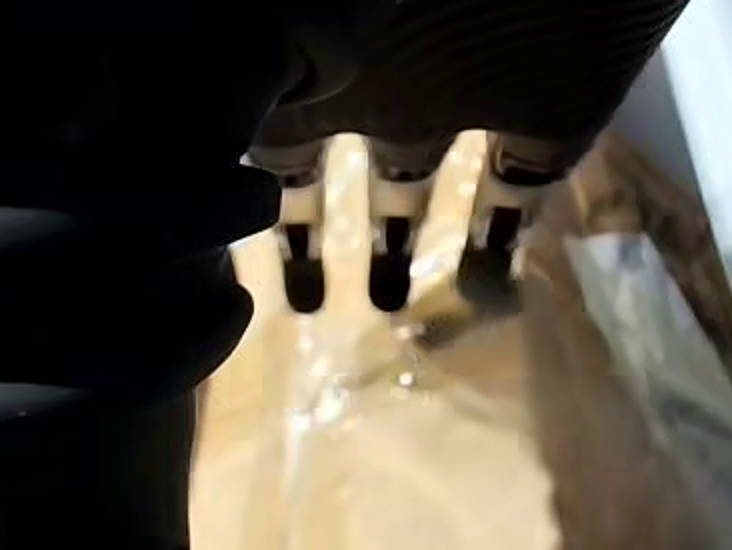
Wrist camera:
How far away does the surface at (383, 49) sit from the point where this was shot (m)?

0.09

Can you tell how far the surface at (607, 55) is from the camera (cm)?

11

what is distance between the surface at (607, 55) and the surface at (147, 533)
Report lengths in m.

0.10

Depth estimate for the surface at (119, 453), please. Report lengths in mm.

66

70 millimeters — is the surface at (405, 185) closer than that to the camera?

no

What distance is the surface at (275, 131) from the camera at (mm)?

108

